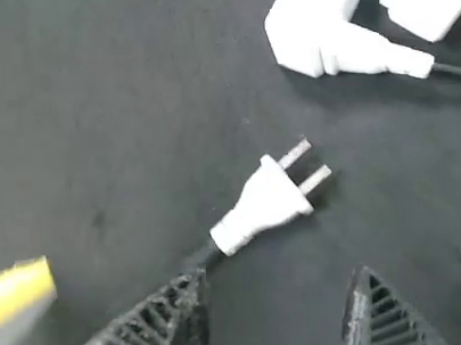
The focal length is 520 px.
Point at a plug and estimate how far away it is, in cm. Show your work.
Pixel: (270, 199)
Edges: (254, 172), (281, 224)
Size in the image = sqrt((281 - 254)^2 + (224 - 172)^2) = 59 px
Actual size ≈ 2.3 cm
Depth = focal length * actual size / size in the image = 520 * 2.3 / 59 = 20.3 cm
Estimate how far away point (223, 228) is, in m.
0.207
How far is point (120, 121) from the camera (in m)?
0.237
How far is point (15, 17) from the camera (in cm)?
26.7
